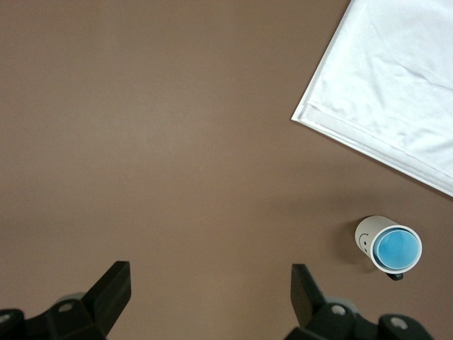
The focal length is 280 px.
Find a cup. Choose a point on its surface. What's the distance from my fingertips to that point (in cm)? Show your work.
Where the fingertips would meet: pixel (211, 276), depth ≈ 16.4 cm
Cup: pixel (392, 244), depth ≈ 51.2 cm
Ahead = object depth − fingertip depth = 51.2 − 16.4 = 34.8 cm
Right of the fingertips ≈ 31.8 cm
Down from the fingertips ≈ 7.2 cm
Straight-line distance = √(ahead² + right² + down²) = √(34.8² + 31.8² + 7.2²) = 47.7 cm
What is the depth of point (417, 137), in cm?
56.5
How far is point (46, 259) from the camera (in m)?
0.635
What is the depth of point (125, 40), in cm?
57.4
